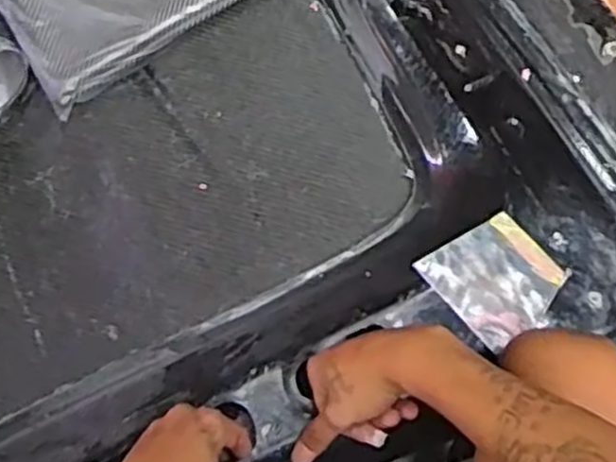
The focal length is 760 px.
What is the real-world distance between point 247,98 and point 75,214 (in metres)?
0.21

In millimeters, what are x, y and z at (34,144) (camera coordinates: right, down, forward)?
(-290, -95, 801)

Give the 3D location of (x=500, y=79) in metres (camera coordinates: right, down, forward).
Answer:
(0.188, -0.150, 0.730)

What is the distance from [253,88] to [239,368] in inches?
11.56

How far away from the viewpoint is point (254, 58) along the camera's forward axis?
0.79 metres

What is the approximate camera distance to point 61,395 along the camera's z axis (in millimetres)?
682

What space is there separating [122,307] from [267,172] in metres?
0.19

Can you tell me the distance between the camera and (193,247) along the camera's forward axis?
732mm

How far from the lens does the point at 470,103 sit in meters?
0.73

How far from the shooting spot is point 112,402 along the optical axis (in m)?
0.66

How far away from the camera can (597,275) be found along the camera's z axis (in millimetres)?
692

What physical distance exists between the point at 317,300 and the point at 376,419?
0.13 m

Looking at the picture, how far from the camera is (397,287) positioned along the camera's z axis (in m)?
0.68

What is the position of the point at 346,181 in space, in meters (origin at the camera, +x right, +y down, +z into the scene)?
(0.038, -0.052, 0.757)

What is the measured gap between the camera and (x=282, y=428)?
0.64 metres

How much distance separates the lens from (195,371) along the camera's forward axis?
0.66 metres
